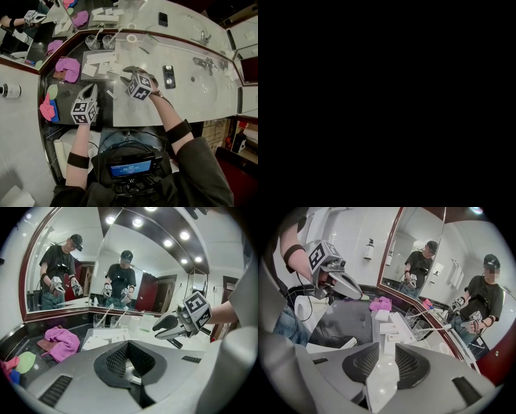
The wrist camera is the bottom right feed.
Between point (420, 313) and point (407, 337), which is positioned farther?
point (420, 313)

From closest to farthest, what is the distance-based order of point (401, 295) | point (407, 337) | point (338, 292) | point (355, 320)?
point (338, 292) → point (407, 337) → point (355, 320) → point (401, 295)

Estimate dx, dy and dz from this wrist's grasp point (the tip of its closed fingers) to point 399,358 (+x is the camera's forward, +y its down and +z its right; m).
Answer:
(-0.019, 0.027, 0.027)

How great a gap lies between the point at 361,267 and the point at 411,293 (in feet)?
1.559

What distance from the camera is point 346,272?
0.426m

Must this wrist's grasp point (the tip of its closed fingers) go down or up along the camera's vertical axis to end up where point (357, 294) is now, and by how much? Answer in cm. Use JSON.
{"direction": "up", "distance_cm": 9.8}

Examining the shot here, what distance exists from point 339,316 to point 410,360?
1.261 feet

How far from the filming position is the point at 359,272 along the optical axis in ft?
1.506

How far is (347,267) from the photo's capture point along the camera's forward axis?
397 millimetres

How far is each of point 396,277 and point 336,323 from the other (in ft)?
1.725

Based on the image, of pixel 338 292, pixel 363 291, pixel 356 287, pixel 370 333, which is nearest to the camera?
pixel 338 292

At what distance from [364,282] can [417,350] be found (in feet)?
2.045

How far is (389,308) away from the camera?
452 mm

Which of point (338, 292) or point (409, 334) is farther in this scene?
point (409, 334)

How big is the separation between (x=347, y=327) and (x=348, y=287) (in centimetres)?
21.6

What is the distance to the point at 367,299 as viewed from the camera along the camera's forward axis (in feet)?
1.702

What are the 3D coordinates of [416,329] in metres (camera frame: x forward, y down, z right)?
(0.307, 0.096, 0.155)

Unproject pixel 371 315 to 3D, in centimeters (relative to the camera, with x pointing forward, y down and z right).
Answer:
(37.8, 2.2, -10.7)

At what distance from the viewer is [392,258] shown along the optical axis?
41.5 cm

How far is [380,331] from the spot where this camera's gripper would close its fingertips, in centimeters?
13.4

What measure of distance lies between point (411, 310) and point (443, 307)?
1385 millimetres

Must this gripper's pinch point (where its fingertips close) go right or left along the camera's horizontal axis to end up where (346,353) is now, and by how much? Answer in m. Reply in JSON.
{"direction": "left", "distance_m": 0.044}

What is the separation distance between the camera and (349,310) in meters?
0.358

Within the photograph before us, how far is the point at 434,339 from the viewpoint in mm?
254

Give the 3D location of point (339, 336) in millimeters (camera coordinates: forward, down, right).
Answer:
(215, 107, -212)

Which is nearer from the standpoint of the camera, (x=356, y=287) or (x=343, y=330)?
(x=356, y=287)

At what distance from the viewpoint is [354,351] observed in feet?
0.220
